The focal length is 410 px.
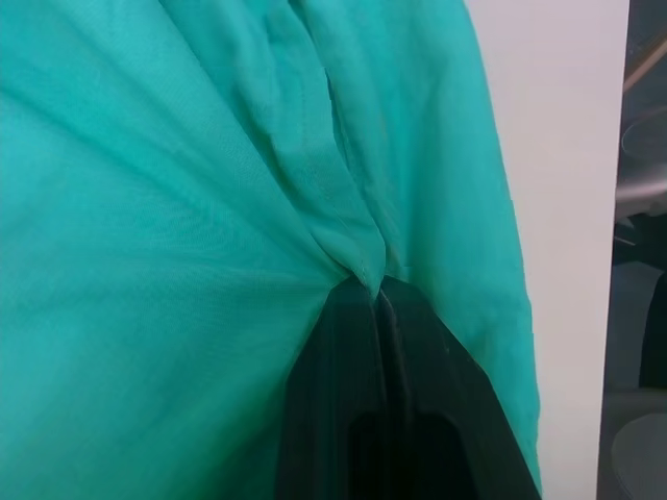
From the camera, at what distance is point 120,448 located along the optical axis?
70 millimetres

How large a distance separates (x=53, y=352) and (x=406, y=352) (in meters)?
0.060

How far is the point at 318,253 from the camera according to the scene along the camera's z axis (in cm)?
8.9

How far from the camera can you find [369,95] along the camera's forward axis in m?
0.094

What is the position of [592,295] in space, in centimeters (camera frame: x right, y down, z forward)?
(6.5, 1.1, 10.4)

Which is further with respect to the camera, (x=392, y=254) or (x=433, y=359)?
(x=392, y=254)

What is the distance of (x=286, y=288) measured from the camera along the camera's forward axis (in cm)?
8.6

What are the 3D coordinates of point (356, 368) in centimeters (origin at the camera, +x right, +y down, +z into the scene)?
(0.3, 1.8, 6.4)

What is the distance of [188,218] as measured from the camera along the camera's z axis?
8.3 cm

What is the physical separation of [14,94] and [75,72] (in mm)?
12

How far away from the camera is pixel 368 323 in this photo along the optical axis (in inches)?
2.85

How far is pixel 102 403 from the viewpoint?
0.231 ft

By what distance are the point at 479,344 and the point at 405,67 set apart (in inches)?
2.51

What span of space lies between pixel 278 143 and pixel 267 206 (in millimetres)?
14

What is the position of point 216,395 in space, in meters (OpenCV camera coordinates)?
(-0.022, 0.027, 0.077)

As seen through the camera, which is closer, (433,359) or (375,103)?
(433,359)

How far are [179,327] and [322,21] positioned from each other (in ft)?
0.237

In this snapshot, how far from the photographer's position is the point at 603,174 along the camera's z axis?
0.118 meters

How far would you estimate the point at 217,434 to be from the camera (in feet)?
0.247
